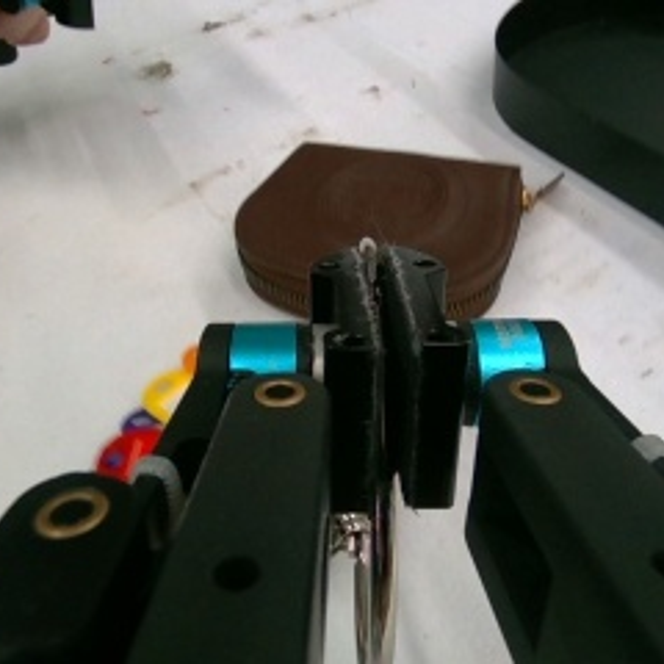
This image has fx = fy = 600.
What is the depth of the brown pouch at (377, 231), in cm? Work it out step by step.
Actual span ≈ 10.5 cm
Opposite edges: (236, 227), (515, 236)
Span in pixels = √((515 − 236)² + (236 − 227)²) = 279 px
Depth = focal length × actual span ÷ span in pixels = 600 × 10.5 ÷ 279 = 22.6 cm
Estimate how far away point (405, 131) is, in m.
0.310
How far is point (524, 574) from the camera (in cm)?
7.1
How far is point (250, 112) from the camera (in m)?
0.348
